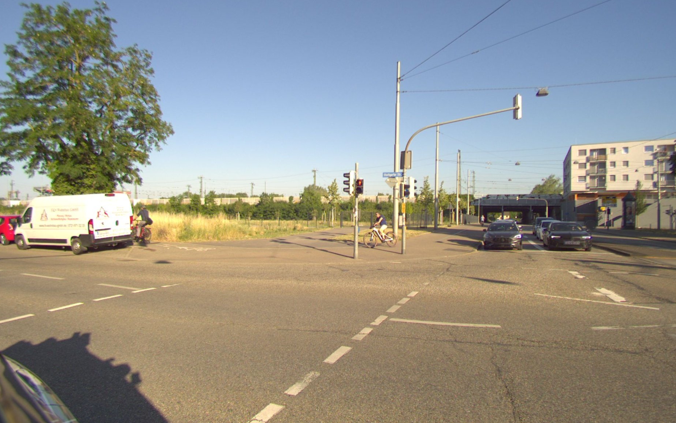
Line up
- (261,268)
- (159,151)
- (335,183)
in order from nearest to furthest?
(261,268), (159,151), (335,183)

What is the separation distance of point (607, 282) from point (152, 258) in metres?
14.4

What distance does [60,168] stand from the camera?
23.7m

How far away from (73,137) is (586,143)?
300ft

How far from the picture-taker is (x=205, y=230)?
21.0 metres

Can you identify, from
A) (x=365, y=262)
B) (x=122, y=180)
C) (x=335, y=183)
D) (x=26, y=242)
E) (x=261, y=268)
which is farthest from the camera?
(x=335, y=183)

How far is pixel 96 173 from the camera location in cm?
2556

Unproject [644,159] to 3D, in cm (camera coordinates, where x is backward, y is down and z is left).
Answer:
(-7566, -1029, -6226)

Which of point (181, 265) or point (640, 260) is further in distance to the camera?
point (640, 260)

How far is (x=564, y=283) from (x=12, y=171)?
108ft

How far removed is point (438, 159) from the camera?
35.8 metres

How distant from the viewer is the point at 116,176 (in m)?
25.6

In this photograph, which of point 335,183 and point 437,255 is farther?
point 335,183

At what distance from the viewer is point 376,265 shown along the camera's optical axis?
1211 cm

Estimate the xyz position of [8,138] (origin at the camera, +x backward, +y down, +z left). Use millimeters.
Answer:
(-23251, -4634, 21621)

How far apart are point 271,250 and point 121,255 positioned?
6072 mm

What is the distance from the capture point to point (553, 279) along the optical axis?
8632mm

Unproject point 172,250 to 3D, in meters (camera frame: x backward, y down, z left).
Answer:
(-16.29, 1.72, 7.48)

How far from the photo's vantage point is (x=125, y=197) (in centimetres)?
1618

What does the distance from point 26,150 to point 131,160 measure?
5937mm

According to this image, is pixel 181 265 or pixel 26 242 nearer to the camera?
pixel 181 265

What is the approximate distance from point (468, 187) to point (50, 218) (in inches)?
2620

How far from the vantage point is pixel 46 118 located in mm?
21724
